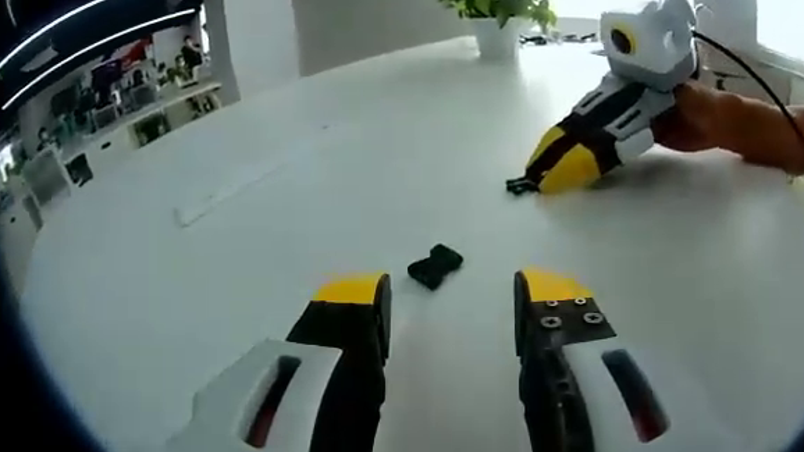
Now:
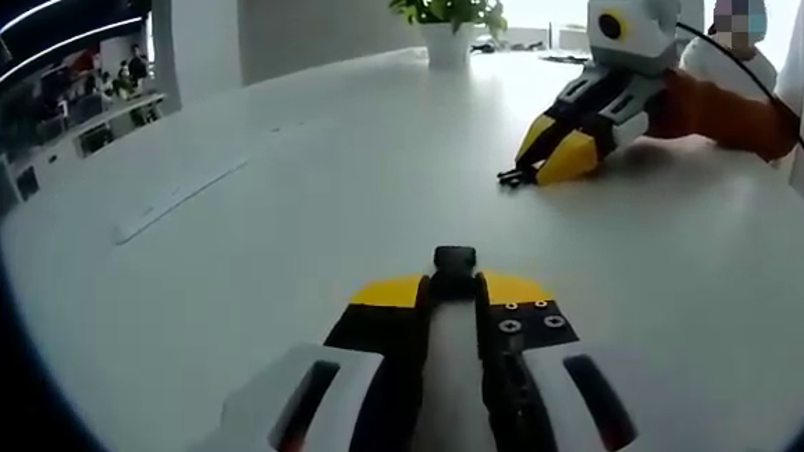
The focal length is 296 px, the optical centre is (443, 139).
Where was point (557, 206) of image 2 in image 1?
[560, 214]
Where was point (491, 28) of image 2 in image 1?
[540, 21]
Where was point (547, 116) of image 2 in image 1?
[559, 127]
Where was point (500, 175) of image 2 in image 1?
[508, 182]
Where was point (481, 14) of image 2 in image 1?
[530, 8]
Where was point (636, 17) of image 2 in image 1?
[645, 32]
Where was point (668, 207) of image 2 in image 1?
[670, 225]
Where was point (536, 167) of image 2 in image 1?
[542, 176]
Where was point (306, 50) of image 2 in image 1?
[362, 40]
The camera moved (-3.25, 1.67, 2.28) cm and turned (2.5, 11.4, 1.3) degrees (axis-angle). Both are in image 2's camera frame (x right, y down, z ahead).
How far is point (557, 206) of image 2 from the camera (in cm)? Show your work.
Same point in image 1: (560, 214)
Lens distortion: too large to triangulate
Estimated depth ≈ 18.5 cm
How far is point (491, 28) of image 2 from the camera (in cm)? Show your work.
Same point in image 1: (540, 21)
Lens distortion: too large to triangulate
Estimated depth ≈ 89.8 cm
